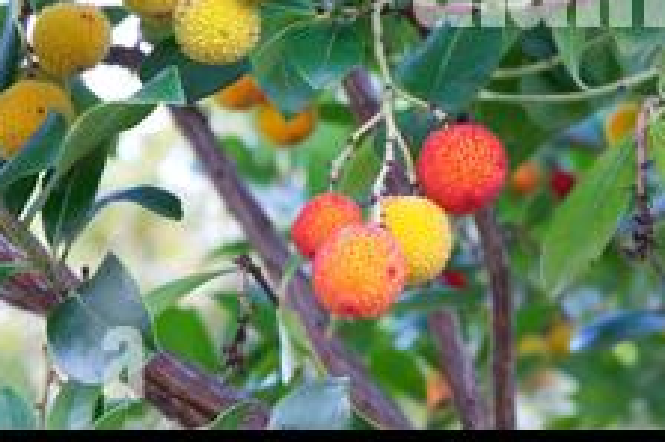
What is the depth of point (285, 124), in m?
0.83
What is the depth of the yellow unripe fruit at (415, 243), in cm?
57.7
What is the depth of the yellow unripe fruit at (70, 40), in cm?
63.2
